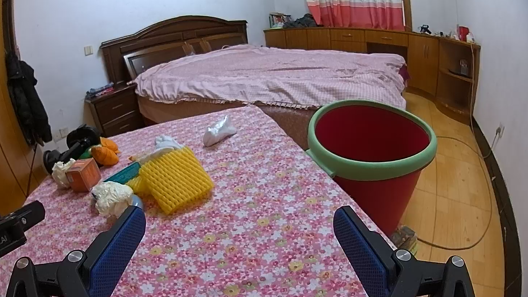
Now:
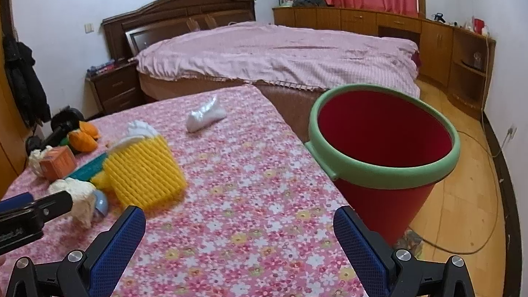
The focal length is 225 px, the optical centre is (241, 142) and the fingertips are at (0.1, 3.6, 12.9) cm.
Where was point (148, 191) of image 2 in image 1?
[183, 190]
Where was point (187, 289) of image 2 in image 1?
[226, 262]
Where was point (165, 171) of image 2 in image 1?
[196, 175]
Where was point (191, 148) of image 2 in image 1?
[211, 158]
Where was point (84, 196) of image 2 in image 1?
[127, 196]
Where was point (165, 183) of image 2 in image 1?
[197, 184]
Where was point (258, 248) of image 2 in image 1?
[279, 226]
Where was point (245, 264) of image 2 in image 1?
[271, 238]
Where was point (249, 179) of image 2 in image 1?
[264, 179]
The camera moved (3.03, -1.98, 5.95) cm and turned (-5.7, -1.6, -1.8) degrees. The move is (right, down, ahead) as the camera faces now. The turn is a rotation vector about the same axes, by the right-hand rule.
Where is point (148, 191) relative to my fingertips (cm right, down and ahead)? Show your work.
In image 1: (183, 190)
Lens distortion: too large to triangulate
Estimated depth ≈ 21.5 cm
Right of the camera ≈ -9.6 cm
Down from the camera ≈ 5.0 cm
From the fingertips = (right, down, depth) − fingertips = (-9.6, 5.0, 21.5) − (0.1, 3.6, 12.9) = (-9.7, 1.4, 8.6) cm
Is that point where the fingertips would close? no
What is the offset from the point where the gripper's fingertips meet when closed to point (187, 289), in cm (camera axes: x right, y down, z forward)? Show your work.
In image 1: (226, 262)
Lens distortion: too large to triangulate
Estimated depth ≈ 14.4 cm
Right of the camera ≈ -4.2 cm
Down from the camera ≈ 11.4 cm
From the fingertips = (right, down, depth) − fingertips = (-4.2, 11.4, 14.4) − (0.1, 3.6, 12.9) = (-4.3, 7.8, 1.5) cm
Is that point where the fingertips would close? no
